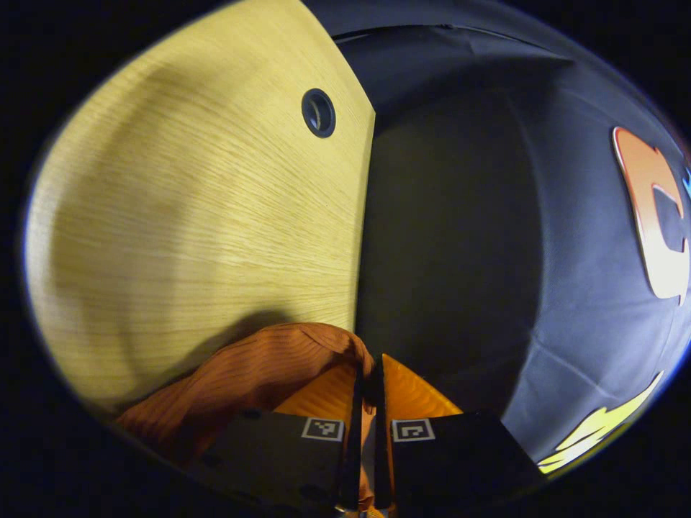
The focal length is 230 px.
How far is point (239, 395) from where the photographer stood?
0.09 metres

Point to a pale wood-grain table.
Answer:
(190, 216)

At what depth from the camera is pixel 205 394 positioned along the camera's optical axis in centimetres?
8.0

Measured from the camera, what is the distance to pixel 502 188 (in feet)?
0.66

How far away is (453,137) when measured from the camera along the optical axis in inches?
9.43

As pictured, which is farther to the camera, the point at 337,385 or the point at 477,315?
the point at 477,315

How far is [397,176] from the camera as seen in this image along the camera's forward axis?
0.912 feet

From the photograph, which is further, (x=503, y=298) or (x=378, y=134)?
(x=378, y=134)

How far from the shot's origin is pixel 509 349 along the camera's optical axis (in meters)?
0.17

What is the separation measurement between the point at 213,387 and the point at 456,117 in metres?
0.40

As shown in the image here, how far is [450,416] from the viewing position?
55 mm

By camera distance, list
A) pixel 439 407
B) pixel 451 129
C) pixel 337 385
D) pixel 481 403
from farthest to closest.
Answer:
1. pixel 451 129
2. pixel 481 403
3. pixel 337 385
4. pixel 439 407

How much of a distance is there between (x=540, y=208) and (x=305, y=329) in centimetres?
25.9

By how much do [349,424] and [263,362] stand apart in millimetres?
65

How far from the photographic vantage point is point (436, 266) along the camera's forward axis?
0.757ft

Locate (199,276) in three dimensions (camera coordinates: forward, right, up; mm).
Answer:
(105, -79, -10)

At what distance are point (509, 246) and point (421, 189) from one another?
12.8cm

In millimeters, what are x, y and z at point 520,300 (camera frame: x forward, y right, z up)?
(177, 171, -47)
